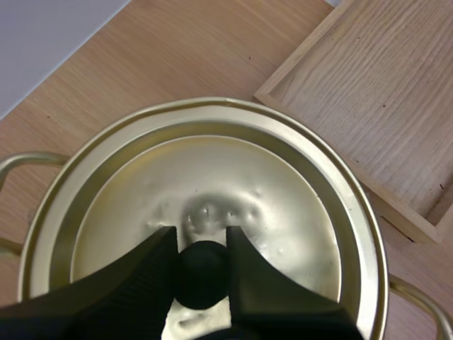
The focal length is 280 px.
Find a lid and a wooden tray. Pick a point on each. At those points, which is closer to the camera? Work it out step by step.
Lid: pixel (203, 166), depth ≈ 14.0 cm
Wooden tray: pixel (367, 81), depth ≈ 21.8 cm
Compare the depths: 14.0 < 21.8
Answer: lid
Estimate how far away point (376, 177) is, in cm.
20.2
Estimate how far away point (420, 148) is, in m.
0.207
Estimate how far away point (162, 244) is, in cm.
10.7
